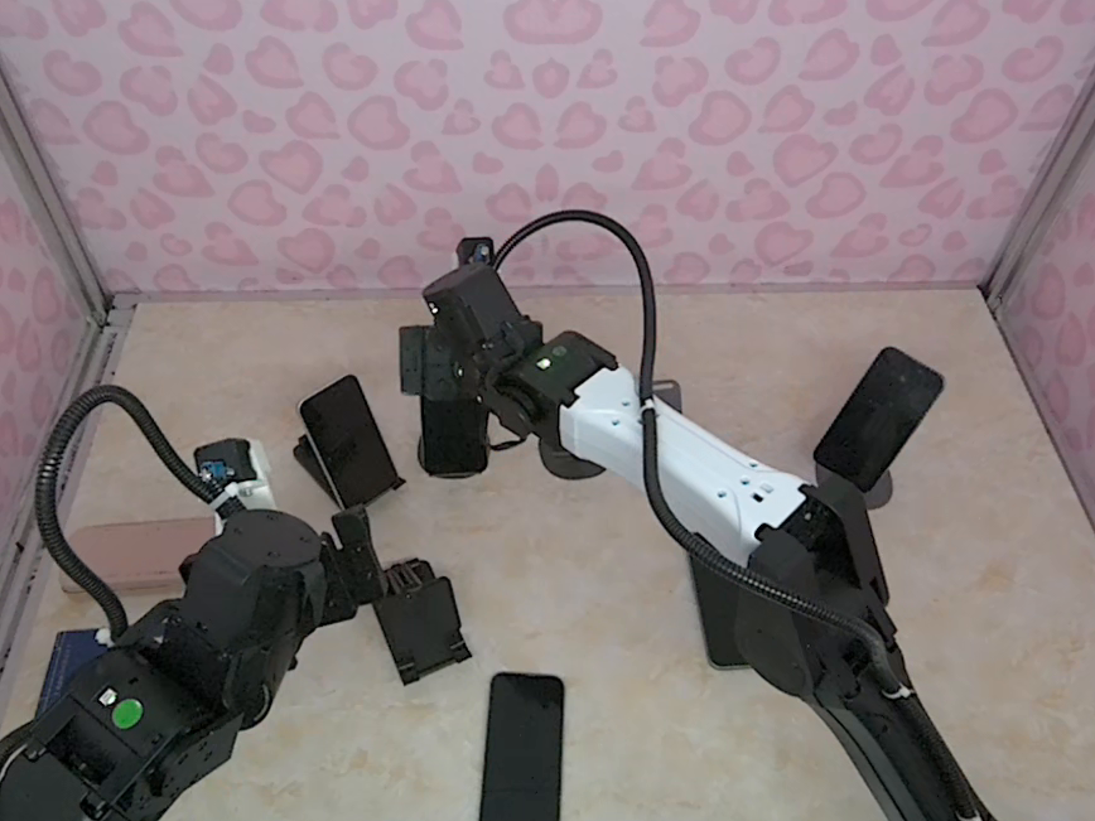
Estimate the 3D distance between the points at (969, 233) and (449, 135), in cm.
67.9
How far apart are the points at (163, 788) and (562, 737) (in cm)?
46.0
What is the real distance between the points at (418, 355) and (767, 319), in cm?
53.9
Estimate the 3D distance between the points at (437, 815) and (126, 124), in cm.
79.9
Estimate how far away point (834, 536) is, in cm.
63.8
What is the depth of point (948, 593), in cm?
96.3
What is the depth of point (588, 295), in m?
1.235
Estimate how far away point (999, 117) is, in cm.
108.0
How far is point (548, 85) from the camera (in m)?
1.043
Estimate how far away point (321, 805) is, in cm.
83.4
